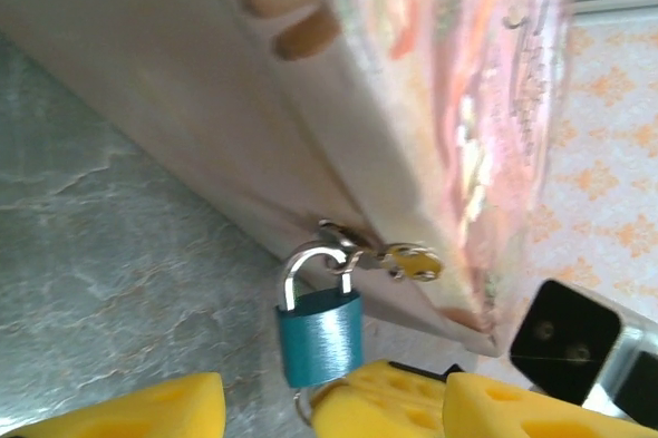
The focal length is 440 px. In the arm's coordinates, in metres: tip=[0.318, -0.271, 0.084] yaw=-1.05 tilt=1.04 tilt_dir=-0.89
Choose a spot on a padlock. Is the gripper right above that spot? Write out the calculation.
Padlock: at (320, 340)
Going straight down, the gripper lands at: (125, 313)
Error right in the picture ~ 0.020 m
Error up in the picture ~ -0.002 m
Picture right, in the arm's axes = (cos(yaw), sin(yaw)) = (cos(-1.05), sin(-1.05)) = (0.498, -0.867)
Picture up, in the arm's axes = (-sin(yaw), cos(yaw)) = (0.867, 0.498)
Move = error right * picture right + error up * picture up = 0.020 * (0.498, -0.867) + (-0.002) * (0.867, 0.498) = (0.008, -0.018) m
Goal = tip + move = (0.318, -0.271) + (0.008, -0.018) = (0.326, -0.289) m
Length of the move = sqrt(0.008**2 + (-0.018)**2) = 0.01970 m
Lined up (within 0.02 m)? 0.01970 < 0.02, so yes
